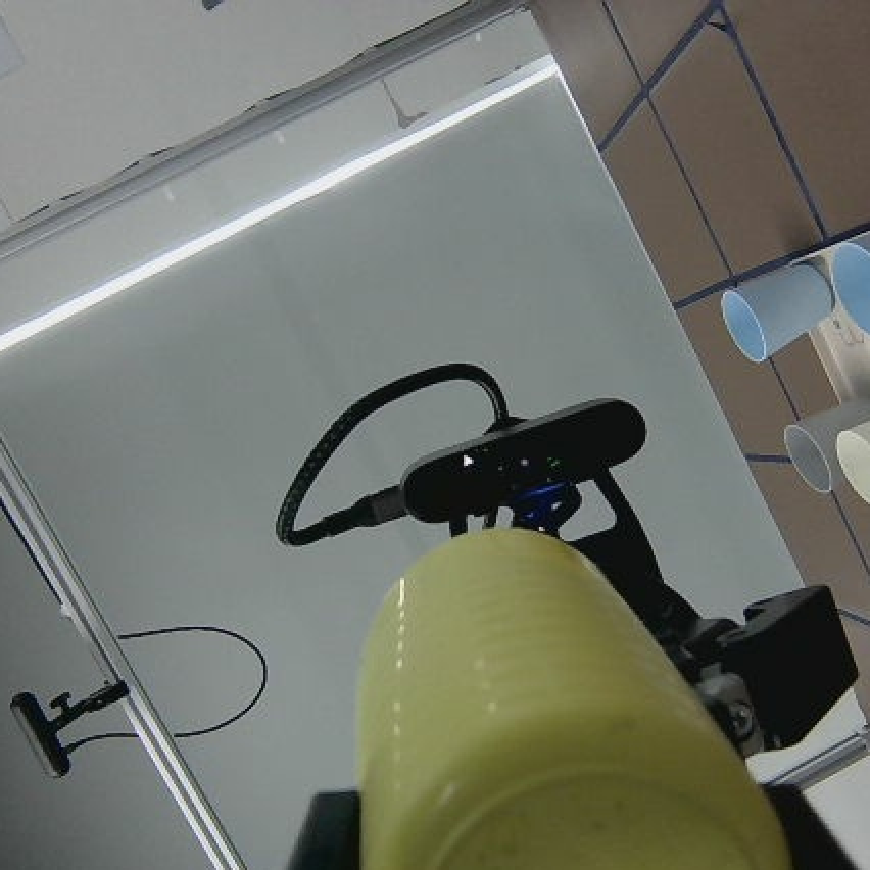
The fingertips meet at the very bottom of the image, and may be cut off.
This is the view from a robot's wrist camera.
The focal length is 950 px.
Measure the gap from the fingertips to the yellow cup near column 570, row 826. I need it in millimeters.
51

